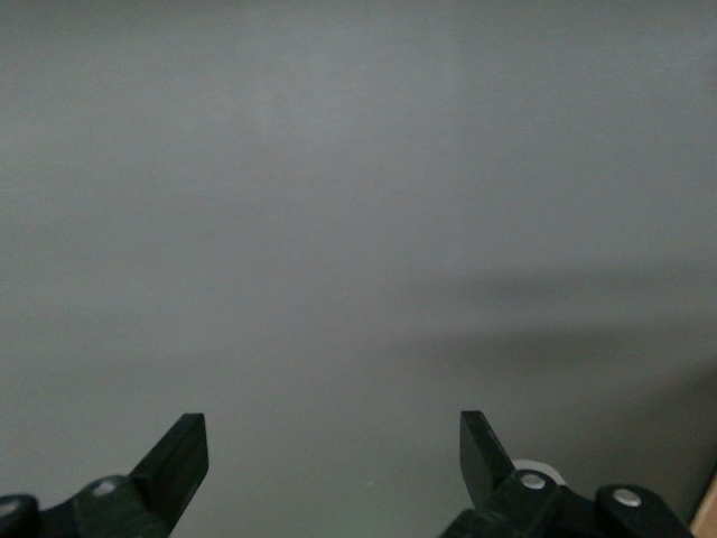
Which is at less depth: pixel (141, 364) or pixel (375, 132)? pixel (375, 132)
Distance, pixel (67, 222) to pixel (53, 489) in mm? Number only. 414
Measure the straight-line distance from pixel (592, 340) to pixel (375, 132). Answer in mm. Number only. 337
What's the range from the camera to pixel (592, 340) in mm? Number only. 491
